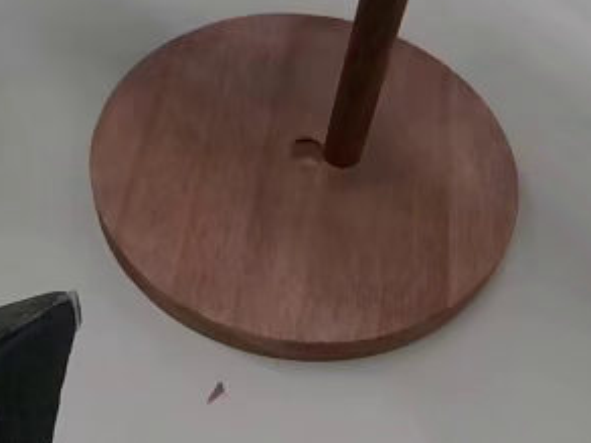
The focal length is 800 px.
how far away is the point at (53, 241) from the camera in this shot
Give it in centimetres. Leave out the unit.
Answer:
24.5
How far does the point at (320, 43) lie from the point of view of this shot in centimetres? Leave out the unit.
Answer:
29.6
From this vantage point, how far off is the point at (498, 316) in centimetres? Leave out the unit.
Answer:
24.7
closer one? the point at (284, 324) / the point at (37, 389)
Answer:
point at (37, 389)
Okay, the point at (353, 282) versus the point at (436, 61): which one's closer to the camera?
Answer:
point at (353, 282)
